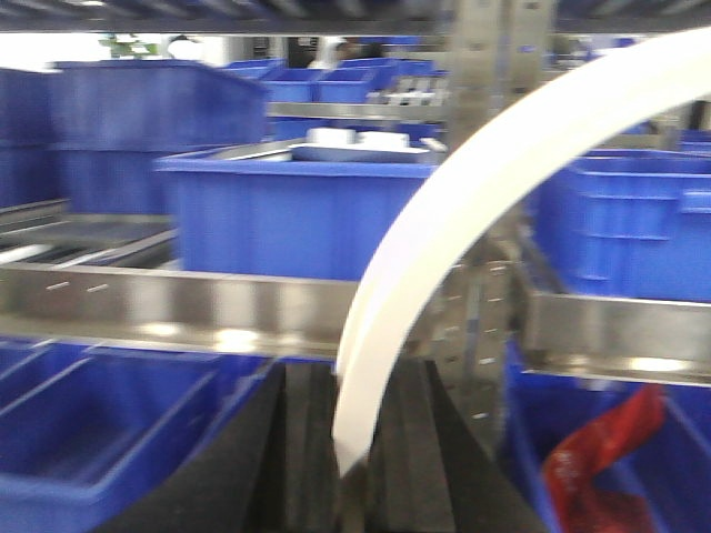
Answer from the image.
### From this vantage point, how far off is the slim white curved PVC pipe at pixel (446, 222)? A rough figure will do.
About 9 cm.

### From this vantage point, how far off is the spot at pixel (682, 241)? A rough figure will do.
About 65 cm.

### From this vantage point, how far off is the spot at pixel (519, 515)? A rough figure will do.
About 7 cm.

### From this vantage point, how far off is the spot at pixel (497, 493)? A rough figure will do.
About 7 cm.

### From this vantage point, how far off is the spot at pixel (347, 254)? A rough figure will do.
About 71 cm.

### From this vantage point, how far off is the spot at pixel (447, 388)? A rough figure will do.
About 74 cm.

